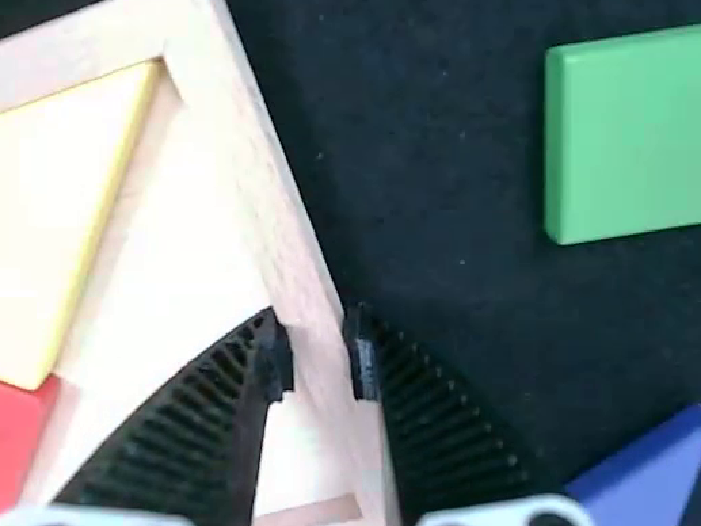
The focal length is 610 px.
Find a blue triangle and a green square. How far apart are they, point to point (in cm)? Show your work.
Blue triangle: pixel (635, 494), depth: about 14.7 cm
Green square: pixel (652, 110), depth: about 11.2 cm
Gap in the image plane: about 8.5 cm
Depth gap = 14.7 - 11.2 = 3.5 cm
Distance = sqrt(gap in the image plane^2 + depth gap^2) = sqrt(8.5^2 + 3.5^2) = 9.2 cm
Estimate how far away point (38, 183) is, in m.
0.112
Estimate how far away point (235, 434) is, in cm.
9.4
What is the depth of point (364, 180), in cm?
12.4
